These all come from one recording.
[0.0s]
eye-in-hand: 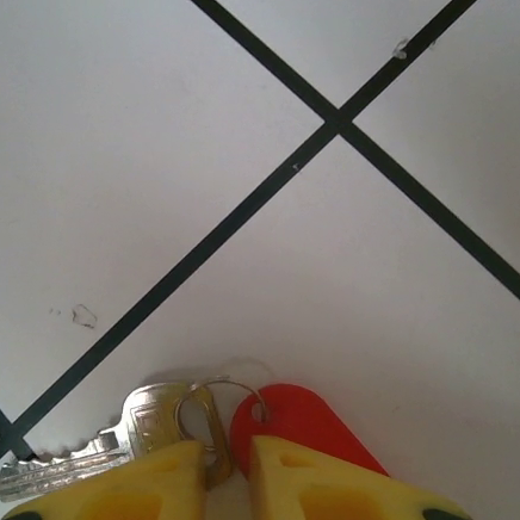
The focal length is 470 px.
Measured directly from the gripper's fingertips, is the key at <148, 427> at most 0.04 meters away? yep
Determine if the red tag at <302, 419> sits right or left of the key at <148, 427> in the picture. right
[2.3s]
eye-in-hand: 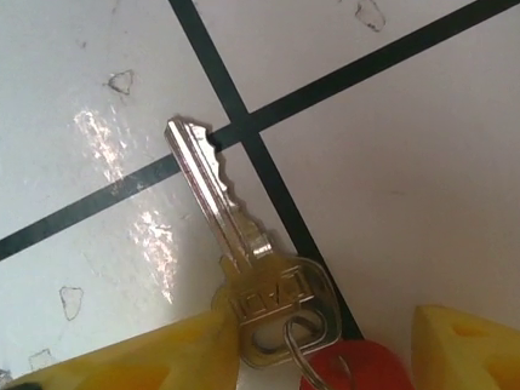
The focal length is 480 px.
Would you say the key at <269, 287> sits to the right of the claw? nope
